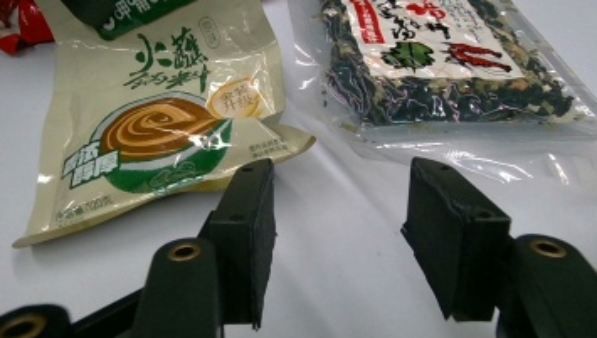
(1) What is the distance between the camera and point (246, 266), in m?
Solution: Its depth is about 0.073 metres.
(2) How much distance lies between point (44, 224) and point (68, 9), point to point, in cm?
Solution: I get 13.8 centimetres.
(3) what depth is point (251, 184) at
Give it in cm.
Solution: Approximately 8.9 centimetres.
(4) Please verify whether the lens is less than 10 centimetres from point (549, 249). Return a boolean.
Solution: true
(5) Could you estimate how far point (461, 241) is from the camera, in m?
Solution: 0.072 metres or so.
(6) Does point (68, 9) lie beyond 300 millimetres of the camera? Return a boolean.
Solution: false
